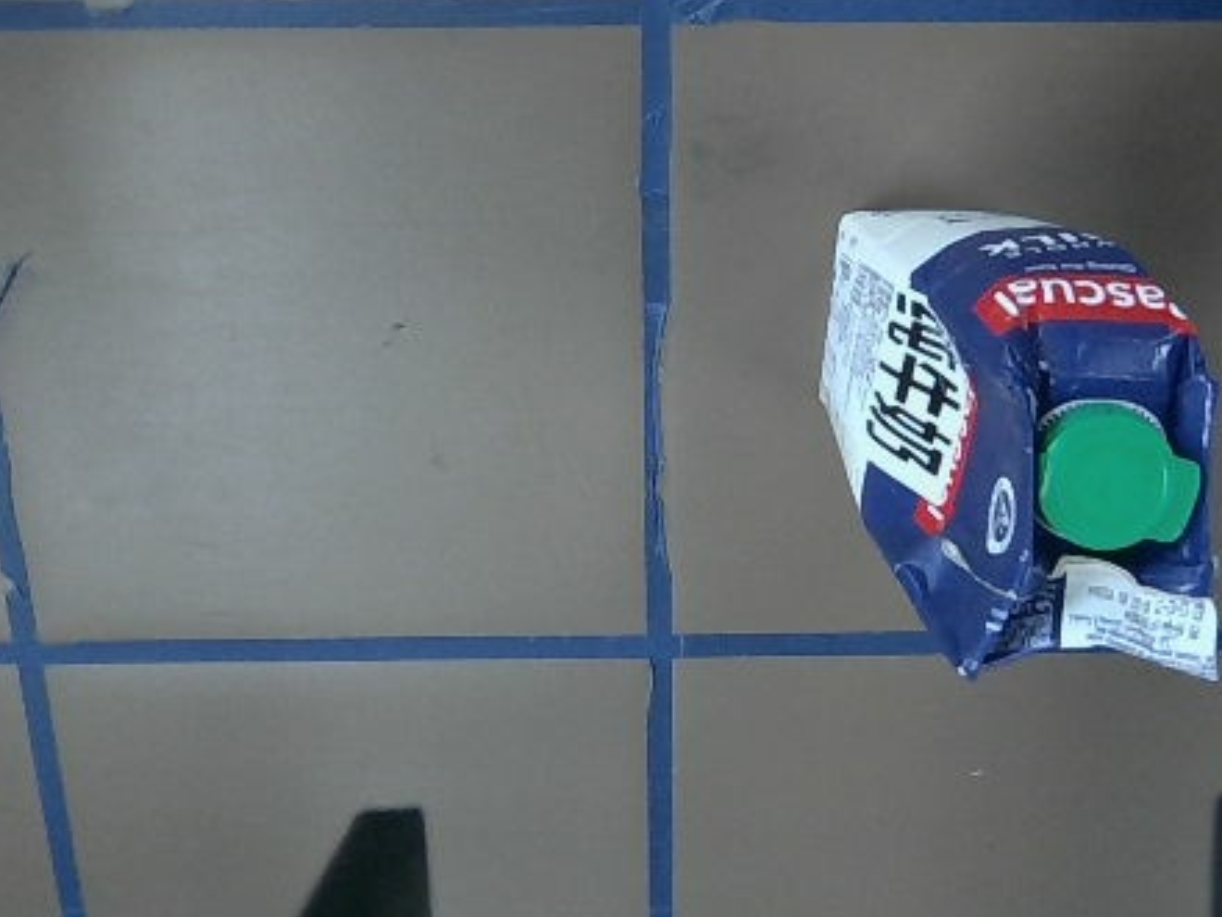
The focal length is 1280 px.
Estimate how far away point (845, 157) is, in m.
0.45
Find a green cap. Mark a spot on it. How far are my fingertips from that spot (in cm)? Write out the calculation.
Where the fingertips would meet: pixel (814, 838), depth ≈ 16.0 cm
Green cap: pixel (1115, 490), depth ≈ 28.1 cm
Ahead = object depth - fingertip depth = 28.1 - 16.0 = 12.1 cm
Right of the fingertips ≈ 7.4 cm
Down from the fingertips ≈ -3.0 cm
Distance = sqrt(ahead^2 + right^2 + down^2) = sqrt(12.1^2 + 7.4^2 + (-3.0)^2) = 14.5 cm
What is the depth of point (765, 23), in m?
0.44
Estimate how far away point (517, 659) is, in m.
0.50
